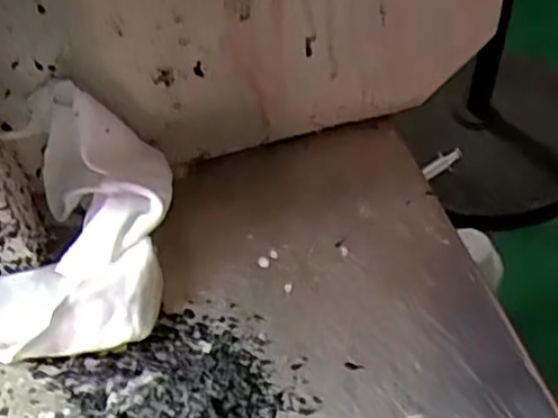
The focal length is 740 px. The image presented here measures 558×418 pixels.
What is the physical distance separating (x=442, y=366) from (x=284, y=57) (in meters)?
0.126

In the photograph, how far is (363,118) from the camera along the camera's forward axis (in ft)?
1.048

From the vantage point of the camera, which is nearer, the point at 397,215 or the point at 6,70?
the point at 6,70

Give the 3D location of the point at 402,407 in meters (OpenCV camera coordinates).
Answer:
(0.040, 0.065, 0.242)

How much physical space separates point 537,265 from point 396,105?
922 millimetres

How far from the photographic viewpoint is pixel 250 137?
309mm

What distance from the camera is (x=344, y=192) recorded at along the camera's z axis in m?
0.300

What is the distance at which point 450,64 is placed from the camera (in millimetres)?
310

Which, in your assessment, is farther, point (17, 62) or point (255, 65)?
point (255, 65)

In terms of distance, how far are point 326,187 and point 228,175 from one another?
0.133ft

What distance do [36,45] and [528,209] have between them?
43.96 inches

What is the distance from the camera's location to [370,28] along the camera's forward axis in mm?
281

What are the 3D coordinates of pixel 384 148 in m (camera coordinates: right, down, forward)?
(0.044, -0.025, 0.314)

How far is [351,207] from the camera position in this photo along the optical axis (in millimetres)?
295

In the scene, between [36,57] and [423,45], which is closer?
[36,57]

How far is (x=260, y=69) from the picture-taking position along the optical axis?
28.1 cm

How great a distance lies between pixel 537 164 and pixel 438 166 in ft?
1.336

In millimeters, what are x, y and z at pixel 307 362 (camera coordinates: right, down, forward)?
(10, 52, 252)

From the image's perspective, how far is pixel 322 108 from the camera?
0.307 m

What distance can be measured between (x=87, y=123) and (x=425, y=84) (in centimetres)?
14.3

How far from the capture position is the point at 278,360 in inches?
9.97
